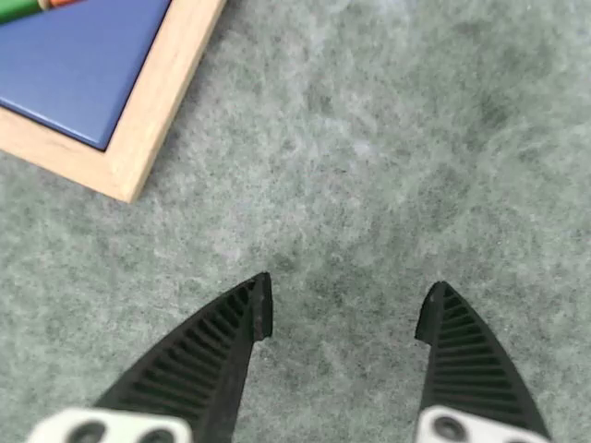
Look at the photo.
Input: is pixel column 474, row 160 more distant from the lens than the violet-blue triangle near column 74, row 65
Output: Yes
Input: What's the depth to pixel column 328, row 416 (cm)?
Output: 13.8 cm
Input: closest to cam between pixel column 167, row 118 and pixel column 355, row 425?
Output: Pixel column 167, row 118
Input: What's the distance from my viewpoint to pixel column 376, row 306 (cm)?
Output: 13.5 cm
